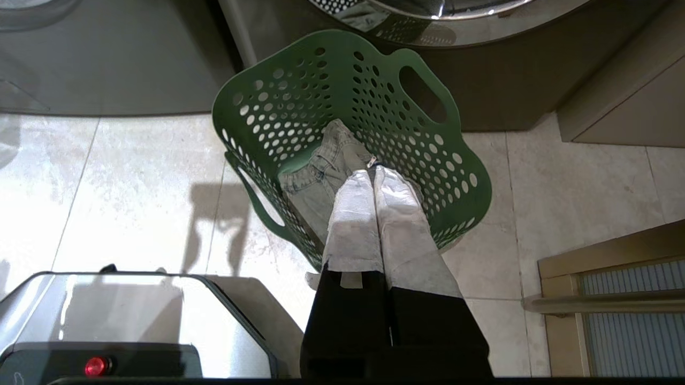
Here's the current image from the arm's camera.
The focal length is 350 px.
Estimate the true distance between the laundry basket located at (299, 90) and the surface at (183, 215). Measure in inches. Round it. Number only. 16
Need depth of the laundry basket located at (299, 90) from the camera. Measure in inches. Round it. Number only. 25
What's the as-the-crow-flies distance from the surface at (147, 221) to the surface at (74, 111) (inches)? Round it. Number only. 13
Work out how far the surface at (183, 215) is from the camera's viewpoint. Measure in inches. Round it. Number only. 30
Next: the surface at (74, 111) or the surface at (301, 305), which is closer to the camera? surface at (301, 305)
